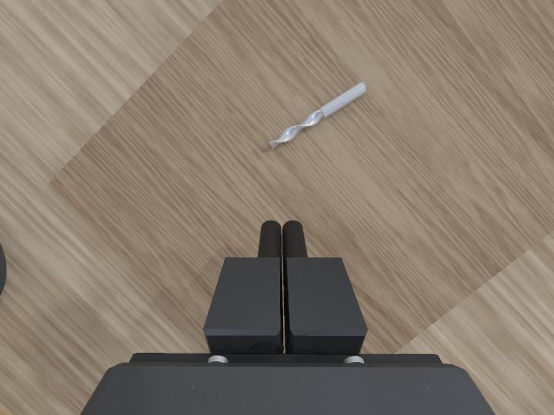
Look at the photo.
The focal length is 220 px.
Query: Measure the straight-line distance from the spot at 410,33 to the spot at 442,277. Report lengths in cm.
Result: around 16.1 cm
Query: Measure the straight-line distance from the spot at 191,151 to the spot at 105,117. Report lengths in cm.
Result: around 6.7 cm
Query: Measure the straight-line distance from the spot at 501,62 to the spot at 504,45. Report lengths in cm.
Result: around 1.0 cm
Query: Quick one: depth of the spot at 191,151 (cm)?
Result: around 14.9 cm
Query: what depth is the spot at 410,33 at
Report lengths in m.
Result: around 0.136 m
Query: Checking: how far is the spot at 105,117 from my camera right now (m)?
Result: around 0.152 m
